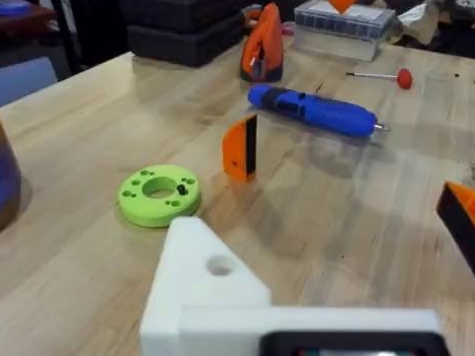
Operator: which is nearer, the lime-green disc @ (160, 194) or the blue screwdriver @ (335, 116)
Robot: the lime-green disc
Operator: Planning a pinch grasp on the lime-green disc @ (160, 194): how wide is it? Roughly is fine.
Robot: 9 centimetres
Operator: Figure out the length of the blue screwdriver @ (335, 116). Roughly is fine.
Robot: 23 centimetres
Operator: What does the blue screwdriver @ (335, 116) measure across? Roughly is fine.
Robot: 4 centimetres
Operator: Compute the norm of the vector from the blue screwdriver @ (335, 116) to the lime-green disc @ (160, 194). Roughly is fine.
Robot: 27 centimetres
